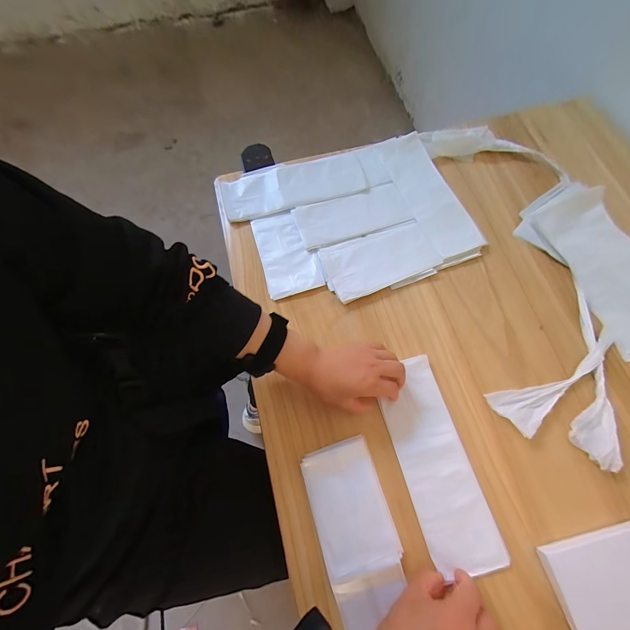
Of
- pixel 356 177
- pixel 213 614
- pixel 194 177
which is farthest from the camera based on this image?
pixel 194 177

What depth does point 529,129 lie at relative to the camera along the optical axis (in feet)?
1.827

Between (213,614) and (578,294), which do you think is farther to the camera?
(213,614)

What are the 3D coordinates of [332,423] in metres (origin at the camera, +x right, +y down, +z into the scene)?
(0.024, 0.144, 0.388)

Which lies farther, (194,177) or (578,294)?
(194,177)

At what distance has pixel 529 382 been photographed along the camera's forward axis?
0.404 metres

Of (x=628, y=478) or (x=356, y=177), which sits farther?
(x=356, y=177)

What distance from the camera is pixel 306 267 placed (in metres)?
0.467

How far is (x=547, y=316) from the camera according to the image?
440 millimetres

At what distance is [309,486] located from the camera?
1.178 feet

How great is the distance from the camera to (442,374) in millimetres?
409

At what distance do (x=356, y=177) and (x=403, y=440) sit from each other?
438 millimetres

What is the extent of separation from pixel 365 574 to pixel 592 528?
0.275 meters

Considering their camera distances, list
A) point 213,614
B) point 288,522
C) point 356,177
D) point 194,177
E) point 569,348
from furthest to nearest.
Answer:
point 194,177 → point 213,614 → point 356,177 → point 569,348 → point 288,522

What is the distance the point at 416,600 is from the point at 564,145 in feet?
2.480

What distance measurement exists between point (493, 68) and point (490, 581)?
71.82 inches

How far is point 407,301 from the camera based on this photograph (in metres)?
0.450

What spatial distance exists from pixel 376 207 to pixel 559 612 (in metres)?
0.574

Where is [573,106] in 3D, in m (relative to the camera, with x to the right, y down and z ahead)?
(0.541, -0.437, 0.609)

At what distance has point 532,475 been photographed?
1.181 ft

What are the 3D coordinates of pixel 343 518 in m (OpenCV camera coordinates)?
(0.034, 0.243, 0.348)

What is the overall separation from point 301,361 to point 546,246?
17.60 inches

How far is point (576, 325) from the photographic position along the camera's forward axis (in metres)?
0.430
